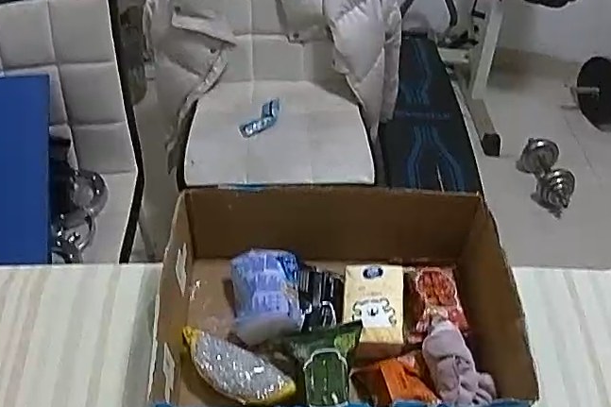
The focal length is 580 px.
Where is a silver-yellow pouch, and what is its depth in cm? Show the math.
Pixel: (237, 371)
Edge pixels: (186, 349), (291, 399)
Apparent size = sqrt((291 - 186)**2 + (399 - 349)**2) = 116 px
True size ~ 11.2 cm
Depth = focal length * true size / apparent size = 580 * 11.2 / 116 = 56.0 cm
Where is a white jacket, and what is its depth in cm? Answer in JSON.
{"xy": [358, 2], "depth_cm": 120.5}
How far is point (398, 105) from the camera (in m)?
1.721
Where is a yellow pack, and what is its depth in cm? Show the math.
Pixel: (374, 300)
Edge pixels: (372, 264), (374, 358)
Apparent size = sqrt((374 - 372)**2 + (358 - 264)**2) = 94 px
True size ~ 10.1 cm
Depth = focal length * true size / apparent size = 580 * 10.1 / 94 = 62.3 cm
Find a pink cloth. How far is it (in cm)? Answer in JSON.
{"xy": [454, 371], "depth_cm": 52.0}
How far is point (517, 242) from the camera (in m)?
1.612
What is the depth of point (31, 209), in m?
1.010
